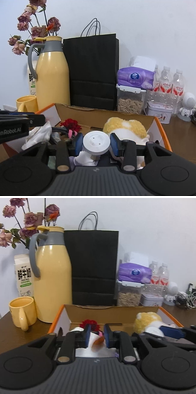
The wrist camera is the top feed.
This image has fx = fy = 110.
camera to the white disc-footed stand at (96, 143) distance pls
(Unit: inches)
roughly 5.0 inches

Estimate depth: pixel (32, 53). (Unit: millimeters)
roughly 644 millimeters

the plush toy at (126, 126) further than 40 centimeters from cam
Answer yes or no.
no

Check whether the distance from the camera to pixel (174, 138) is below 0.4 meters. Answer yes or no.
yes

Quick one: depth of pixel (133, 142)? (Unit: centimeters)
roughly 8.8 centimeters

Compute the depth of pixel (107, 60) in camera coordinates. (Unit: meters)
roughly 0.409 meters

